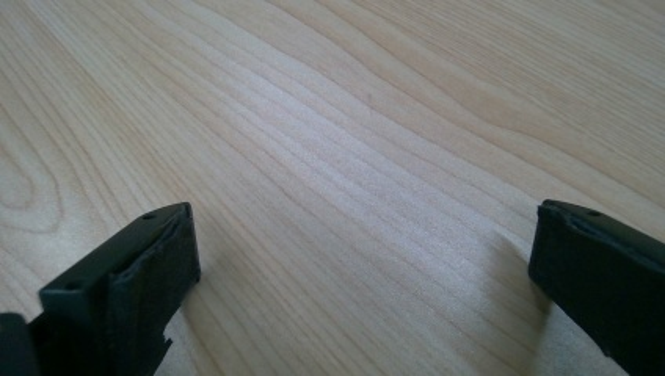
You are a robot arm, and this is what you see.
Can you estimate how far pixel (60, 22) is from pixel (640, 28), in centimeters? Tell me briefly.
~24.4 centimeters
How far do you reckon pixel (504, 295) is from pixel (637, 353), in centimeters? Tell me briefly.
I'd say 3.2 centimeters.
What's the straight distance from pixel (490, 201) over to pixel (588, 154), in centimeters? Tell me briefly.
4.2 centimeters or so.
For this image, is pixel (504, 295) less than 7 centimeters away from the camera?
No.
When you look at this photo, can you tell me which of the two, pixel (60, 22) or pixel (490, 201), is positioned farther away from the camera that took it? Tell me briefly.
Pixel (60, 22), I'd say.
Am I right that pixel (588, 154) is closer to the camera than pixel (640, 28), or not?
Yes.
